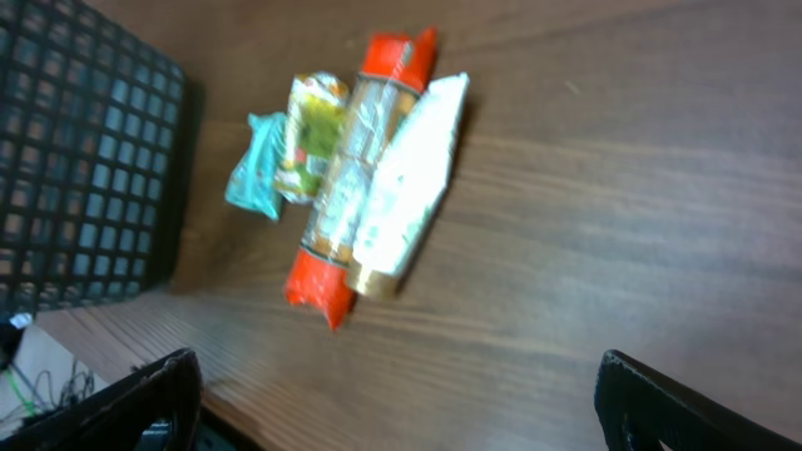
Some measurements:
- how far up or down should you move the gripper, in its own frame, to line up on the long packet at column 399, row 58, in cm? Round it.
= 5 up
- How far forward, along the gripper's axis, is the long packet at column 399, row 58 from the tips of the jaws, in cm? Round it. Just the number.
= 35
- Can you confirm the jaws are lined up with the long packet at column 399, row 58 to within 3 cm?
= no
